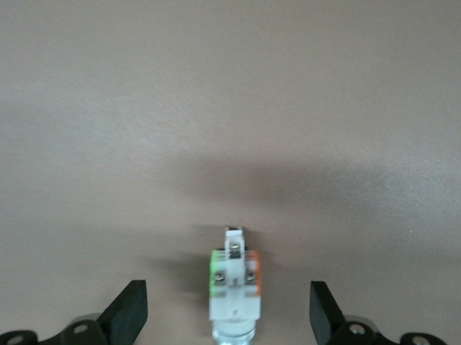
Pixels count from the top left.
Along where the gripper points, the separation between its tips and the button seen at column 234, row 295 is 15 millimetres.
